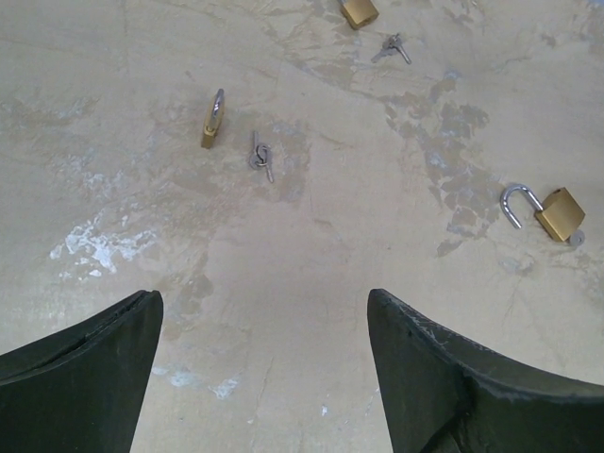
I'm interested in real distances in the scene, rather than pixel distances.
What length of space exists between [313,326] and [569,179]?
35.0cm

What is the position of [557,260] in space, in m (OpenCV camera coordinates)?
(0.278, 0.038, 0.452)

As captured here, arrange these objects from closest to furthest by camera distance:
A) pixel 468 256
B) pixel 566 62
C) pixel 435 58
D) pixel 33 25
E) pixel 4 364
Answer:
pixel 4 364 → pixel 33 25 → pixel 468 256 → pixel 435 58 → pixel 566 62

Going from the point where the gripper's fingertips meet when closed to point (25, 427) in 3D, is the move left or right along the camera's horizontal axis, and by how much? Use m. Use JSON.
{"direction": "left", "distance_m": 0.034}

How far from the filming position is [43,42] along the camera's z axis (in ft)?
1.054

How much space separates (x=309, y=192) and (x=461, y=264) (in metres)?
0.173

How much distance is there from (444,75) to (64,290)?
0.420 m

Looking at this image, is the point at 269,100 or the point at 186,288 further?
the point at 269,100

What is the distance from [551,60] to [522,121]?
9.9 cm

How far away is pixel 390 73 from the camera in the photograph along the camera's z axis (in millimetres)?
423

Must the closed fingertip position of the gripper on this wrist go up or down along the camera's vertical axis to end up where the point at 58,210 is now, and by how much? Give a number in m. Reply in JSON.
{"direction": "up", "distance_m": 0.038}

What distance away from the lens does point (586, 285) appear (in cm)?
45.9

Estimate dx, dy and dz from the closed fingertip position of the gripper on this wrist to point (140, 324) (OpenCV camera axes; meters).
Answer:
(-0.036, 0.004, -0.024)

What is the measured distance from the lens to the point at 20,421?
67mm

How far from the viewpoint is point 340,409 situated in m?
0.351

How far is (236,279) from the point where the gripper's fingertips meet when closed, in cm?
19.8

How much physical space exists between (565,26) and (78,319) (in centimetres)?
62.9

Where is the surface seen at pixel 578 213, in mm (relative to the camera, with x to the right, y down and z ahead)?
(299, -14, 450)

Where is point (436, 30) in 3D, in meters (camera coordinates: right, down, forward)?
(0.147, -0.215, 0.451)

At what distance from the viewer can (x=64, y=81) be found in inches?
12.67

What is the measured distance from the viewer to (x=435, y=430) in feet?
0.277

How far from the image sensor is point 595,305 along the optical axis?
0.459 m

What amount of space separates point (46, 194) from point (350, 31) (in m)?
0.322

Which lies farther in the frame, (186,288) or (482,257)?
(482,257)

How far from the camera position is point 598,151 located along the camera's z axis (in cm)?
49.9

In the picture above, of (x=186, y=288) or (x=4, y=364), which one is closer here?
(x=4, y=364)

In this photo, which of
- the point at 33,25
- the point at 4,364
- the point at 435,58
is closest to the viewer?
the point at 4,364
